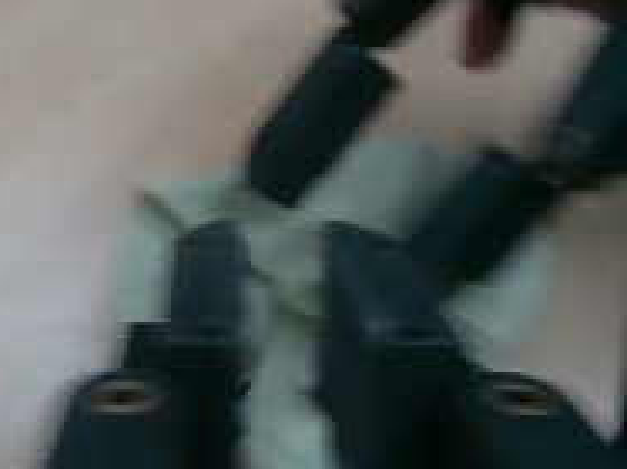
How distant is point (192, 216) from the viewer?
7.86 inches

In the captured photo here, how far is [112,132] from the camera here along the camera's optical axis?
225mm

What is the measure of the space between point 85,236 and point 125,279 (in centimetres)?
1.9

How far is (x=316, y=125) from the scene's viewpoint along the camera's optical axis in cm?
16.7

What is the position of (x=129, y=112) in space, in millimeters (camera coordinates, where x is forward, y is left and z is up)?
(233, 61, 40)

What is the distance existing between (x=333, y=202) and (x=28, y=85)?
0.359 ft

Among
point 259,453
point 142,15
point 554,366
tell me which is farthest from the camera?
point 142,15

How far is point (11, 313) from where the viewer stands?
172 millimetres

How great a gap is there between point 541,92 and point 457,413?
23.4cm

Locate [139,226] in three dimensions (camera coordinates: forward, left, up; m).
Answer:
(0.198, 0.049, 0.002)

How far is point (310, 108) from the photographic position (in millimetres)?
163

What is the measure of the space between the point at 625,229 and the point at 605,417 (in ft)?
0.243

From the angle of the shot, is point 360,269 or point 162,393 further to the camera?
point 360,269

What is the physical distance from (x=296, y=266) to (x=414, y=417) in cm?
11.9

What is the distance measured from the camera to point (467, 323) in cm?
20.0

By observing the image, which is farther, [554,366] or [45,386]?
[554,366]

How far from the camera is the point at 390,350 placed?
78 mm

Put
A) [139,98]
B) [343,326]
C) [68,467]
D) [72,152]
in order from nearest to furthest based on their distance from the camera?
[68,467]
[343,326]
[72,152]
[139,98]

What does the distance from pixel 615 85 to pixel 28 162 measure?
15.6cm

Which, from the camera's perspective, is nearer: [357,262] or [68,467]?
[68,467]

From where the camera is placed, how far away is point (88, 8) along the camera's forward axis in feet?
0.891

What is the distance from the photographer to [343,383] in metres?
0.091

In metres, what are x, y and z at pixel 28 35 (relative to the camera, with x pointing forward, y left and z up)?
(0.254, 0.103, 0.072)
